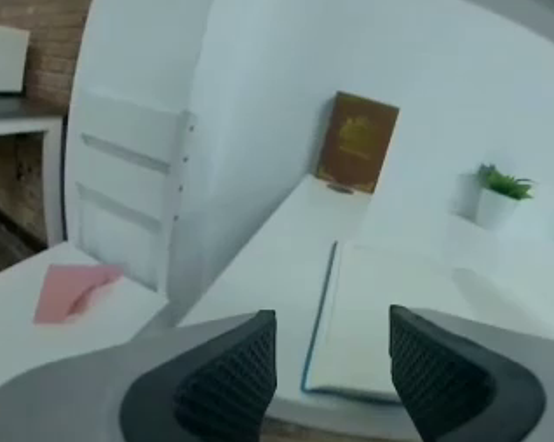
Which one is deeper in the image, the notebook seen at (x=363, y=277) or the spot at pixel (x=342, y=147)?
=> the spot at pixel (x=342, y=147)
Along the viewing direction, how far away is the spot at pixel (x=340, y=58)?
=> 22.9 inches
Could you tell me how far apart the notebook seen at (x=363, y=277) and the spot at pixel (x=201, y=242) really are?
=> 24.0 inches
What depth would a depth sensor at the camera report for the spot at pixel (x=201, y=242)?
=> 32.0 inches
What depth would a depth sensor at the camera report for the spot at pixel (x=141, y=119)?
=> 21.5 inches
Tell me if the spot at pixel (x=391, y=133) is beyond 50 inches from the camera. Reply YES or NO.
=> NO
